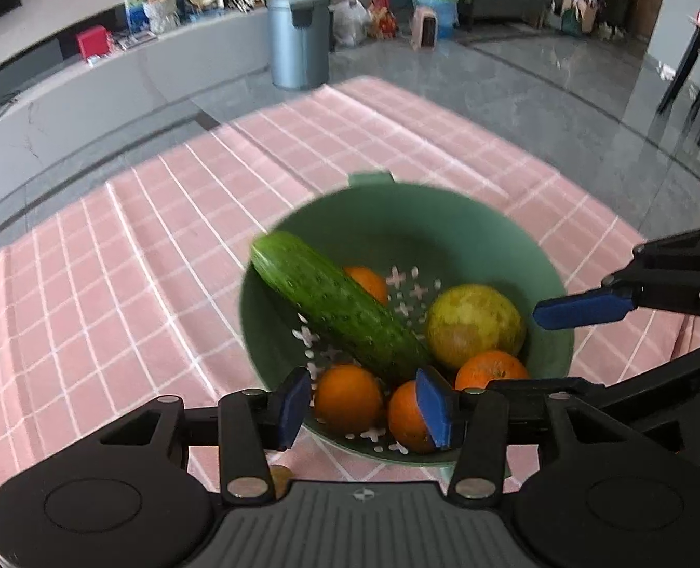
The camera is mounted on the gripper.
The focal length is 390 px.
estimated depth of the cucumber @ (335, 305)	22.0cm
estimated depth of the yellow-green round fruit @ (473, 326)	22.6cm
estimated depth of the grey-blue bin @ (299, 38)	126.3cm
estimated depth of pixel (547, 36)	246.1cm
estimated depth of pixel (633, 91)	188.7cm
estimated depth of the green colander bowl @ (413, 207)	28.2cm
